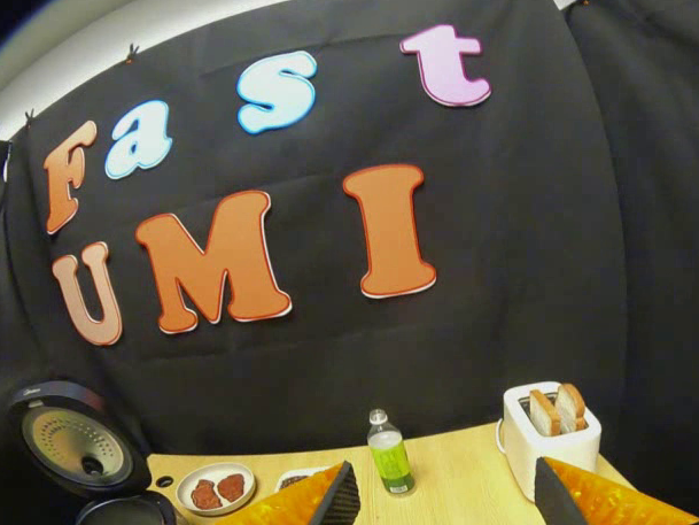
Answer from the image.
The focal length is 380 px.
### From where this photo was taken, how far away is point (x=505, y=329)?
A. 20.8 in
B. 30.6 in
B

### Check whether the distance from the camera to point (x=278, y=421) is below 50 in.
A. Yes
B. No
A

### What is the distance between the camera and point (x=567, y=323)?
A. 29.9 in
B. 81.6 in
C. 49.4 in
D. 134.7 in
A

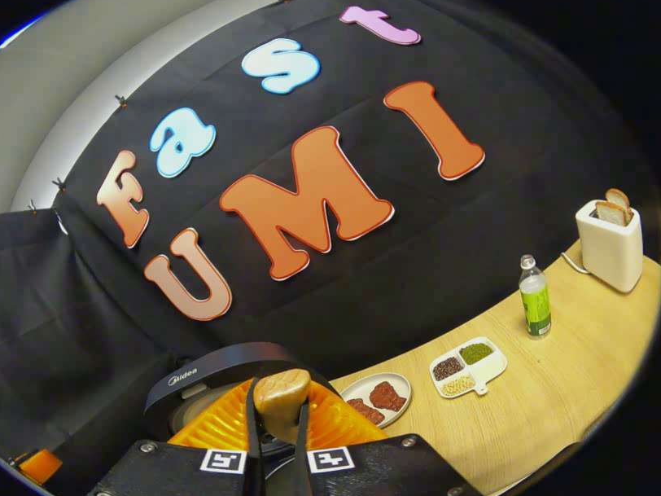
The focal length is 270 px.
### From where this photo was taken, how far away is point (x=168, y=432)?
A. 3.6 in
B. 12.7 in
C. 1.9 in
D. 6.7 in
D

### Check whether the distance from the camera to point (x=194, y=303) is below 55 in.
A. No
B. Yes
B

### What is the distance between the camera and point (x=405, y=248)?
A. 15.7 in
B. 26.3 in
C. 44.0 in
B

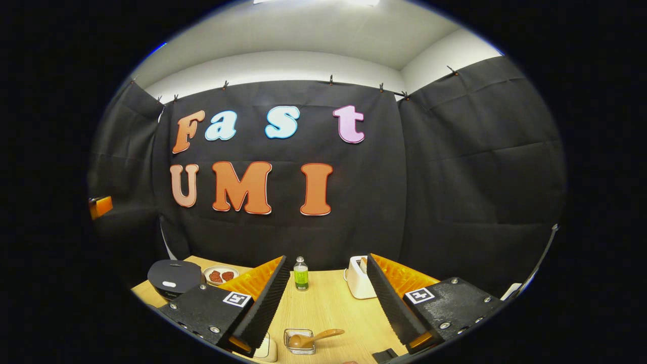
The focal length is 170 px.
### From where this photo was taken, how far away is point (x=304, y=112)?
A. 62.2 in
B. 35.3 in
B

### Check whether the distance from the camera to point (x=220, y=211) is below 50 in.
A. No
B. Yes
B

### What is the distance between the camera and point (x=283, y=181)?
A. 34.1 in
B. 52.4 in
A

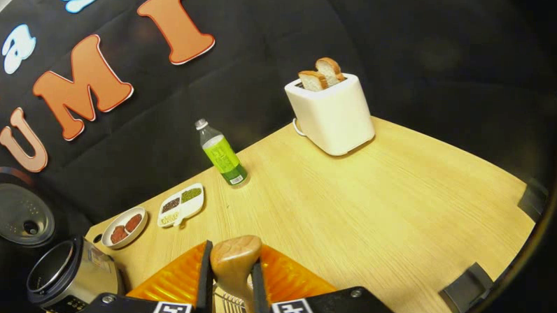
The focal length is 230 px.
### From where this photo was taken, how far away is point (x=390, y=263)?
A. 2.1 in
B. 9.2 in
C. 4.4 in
B

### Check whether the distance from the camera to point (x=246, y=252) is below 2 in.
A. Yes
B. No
B

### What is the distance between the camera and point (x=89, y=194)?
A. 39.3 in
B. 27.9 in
B

